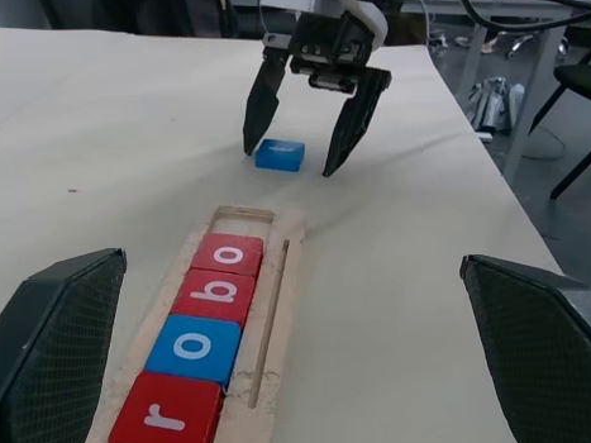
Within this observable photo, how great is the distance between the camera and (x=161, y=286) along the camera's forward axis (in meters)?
0.22

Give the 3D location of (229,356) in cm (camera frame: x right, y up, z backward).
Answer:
(-2.4, -4.8, -17.6)

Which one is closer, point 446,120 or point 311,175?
point 311,175

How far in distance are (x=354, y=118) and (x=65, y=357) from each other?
28.0 cm

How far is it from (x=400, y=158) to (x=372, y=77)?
0.202ft

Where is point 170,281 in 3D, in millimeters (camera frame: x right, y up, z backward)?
(-56, -27, -219)

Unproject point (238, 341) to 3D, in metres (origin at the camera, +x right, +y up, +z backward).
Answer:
(-0.021, -0.045, -0.185)

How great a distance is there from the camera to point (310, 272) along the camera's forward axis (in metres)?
0.24

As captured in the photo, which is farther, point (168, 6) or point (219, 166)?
point (168, 6)

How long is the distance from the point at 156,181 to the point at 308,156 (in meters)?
0.11

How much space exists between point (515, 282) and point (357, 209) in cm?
21.3

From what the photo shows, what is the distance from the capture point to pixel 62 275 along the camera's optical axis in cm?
7.5

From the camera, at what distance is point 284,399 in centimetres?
17.5

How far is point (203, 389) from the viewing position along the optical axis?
162 millimetres

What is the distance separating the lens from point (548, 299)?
76 mm

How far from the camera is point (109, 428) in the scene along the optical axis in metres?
0.15

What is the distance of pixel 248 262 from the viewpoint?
22.8 cm

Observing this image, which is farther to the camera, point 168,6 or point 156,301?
point 168,6

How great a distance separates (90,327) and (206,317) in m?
0.12

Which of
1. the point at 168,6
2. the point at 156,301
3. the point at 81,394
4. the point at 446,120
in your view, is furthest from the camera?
the point at 168,6

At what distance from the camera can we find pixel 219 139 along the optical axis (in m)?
0.37

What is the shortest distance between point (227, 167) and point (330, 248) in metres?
0.11

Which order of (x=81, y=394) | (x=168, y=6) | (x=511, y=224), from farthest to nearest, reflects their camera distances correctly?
1. (x=168, y=6)
2. (x=511, y=224)
3. (x=81, y=394)
